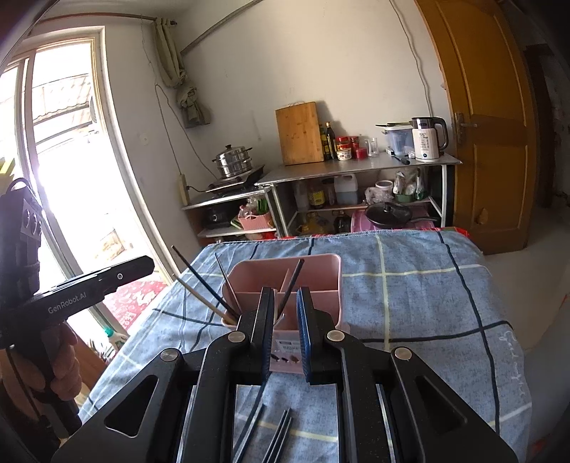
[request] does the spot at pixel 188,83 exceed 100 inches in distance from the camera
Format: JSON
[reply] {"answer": false}
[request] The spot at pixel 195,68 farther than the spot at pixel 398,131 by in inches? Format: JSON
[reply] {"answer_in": 11.0}
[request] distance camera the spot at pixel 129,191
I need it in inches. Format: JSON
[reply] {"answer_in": 46.6}
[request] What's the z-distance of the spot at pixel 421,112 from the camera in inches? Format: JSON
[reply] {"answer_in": 43.4}
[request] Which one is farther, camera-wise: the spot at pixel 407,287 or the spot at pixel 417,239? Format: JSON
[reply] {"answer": "spot at pixel 417,239"}
